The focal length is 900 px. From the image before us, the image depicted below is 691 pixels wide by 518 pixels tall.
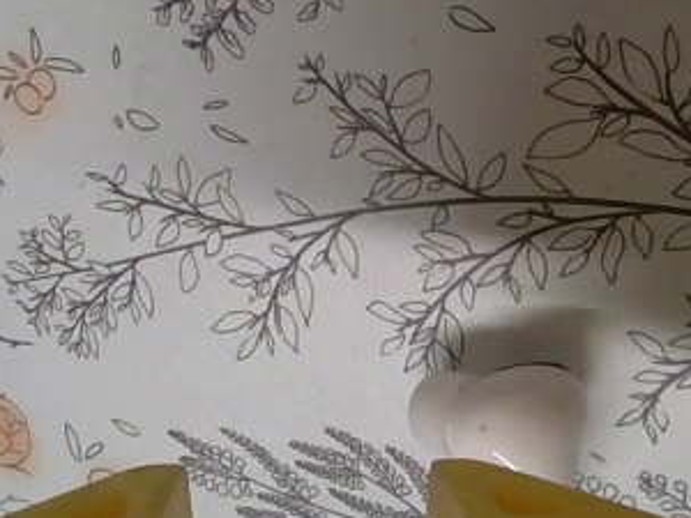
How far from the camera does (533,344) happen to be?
0.12 metres

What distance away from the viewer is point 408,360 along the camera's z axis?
12.7 centimetres

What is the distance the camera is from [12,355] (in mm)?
157

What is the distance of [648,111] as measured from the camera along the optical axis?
0.334 ft

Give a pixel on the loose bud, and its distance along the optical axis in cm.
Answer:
(500, 410), 11.4 cm

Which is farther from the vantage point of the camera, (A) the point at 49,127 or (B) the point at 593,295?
(A) the point at 49,127

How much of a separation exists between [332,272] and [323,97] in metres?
0.03

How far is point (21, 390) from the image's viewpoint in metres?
0.16

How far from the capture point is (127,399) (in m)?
0.15

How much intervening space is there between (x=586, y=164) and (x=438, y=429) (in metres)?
0.04

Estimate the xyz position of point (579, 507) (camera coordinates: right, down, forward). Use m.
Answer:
(0.020, 0.021, 0.082)

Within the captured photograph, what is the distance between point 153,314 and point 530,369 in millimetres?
59

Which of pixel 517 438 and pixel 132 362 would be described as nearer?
pixel 517 438

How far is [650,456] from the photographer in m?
0.12

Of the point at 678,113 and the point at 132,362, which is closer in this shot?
the point at 678,113

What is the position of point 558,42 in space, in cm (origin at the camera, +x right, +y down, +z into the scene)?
(2.4, -2.5, 10.2)

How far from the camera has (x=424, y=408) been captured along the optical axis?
5.03 inches

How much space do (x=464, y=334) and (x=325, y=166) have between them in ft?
0.10
